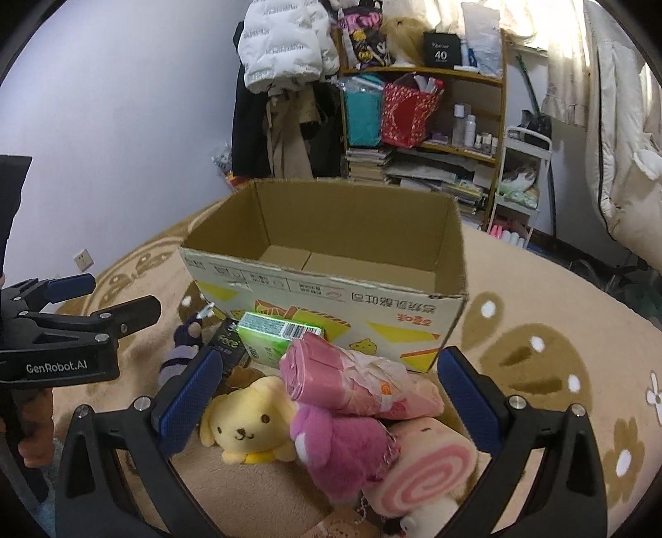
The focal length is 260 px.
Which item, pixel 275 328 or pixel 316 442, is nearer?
pixel 316 442

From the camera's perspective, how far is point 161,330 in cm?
27.5

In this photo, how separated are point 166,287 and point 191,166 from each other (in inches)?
40.25

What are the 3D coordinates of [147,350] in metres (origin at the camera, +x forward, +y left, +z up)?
(0.252, 0.230, -0.095)

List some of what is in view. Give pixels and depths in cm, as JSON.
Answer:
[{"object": "magenta plush", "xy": [348, 447], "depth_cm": 11.4}, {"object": "yellow dog plush", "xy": [249, 427], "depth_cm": 15.3}, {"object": "pink swirl plush", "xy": [426, 471], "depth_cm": 11.3}, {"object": "green tissue pack", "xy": [277, 336], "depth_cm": 20.3}, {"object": "pink wrapped roll", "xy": [351, 381], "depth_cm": 14.0}]

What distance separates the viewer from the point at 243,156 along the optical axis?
3.473 feet

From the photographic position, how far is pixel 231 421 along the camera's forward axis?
0.518 ft

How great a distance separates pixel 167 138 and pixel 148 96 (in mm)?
252

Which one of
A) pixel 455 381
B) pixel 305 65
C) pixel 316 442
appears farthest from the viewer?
pixel 305 65

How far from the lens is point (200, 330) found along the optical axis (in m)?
0.210

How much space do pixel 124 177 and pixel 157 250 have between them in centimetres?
80.3

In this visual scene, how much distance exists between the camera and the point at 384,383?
0.488ft

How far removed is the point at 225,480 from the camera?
0.151 m

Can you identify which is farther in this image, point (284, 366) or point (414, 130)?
point (414, 130)

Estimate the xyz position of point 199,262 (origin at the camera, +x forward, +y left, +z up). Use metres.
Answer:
(0.202, 0.114, 0.011)

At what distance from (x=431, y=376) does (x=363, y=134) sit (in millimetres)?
1004

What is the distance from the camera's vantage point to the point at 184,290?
12.69 inches

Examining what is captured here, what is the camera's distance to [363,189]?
0.263 metres
